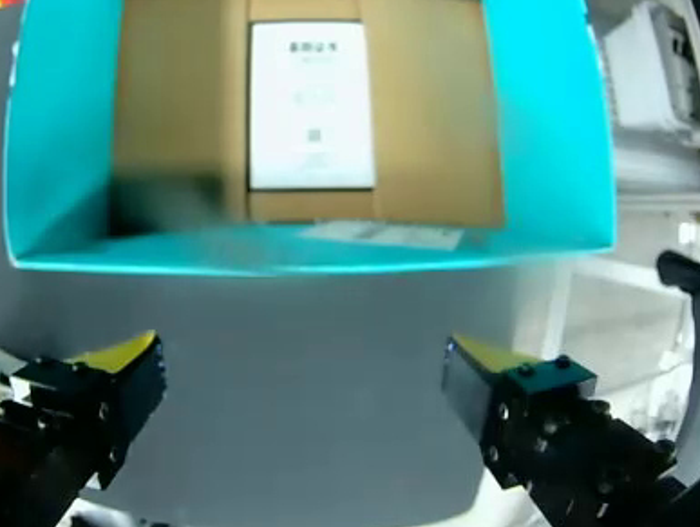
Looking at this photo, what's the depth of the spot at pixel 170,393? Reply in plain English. I'd estimate 35.4 centimetres.
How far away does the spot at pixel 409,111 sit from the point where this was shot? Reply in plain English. The depth is 33.5 centimetres.
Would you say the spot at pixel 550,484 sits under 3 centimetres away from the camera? no
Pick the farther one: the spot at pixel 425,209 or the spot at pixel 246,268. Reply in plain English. The spot at pixel 425,209, by depth.
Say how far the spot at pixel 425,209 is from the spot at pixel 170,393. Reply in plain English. They're about 31.6 centimetres apart.
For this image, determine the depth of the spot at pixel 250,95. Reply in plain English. It's about 31.8 centimetres away.
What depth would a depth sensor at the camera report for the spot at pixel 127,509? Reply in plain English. Roughly 37.8 centimetres from the viewpoint.
